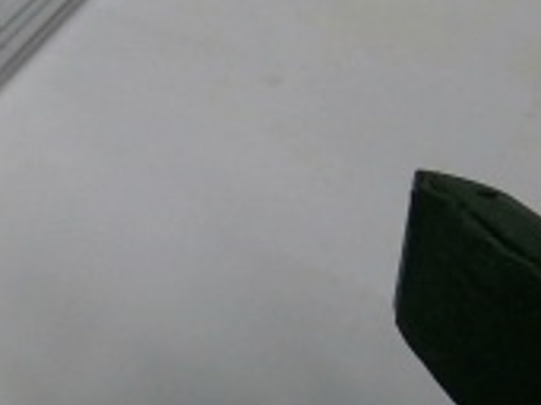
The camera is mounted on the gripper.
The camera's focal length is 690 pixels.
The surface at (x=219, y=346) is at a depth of 156 mm.
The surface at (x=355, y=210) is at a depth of 186 mm.
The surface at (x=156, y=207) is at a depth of 178 mm.
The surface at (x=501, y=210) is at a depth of 91 mm.
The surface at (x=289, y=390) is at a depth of 152 mm.
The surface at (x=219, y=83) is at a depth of 210 mm.
